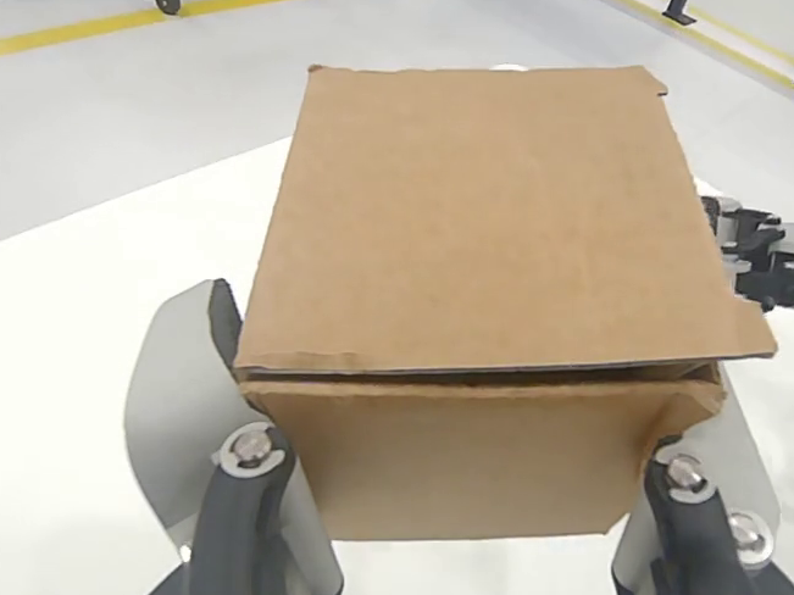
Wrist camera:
Measure the width of the brown cardboard carton from the image. Tell me briefly.
The breadth of the brown cardboard carton is about 8.4 cm.
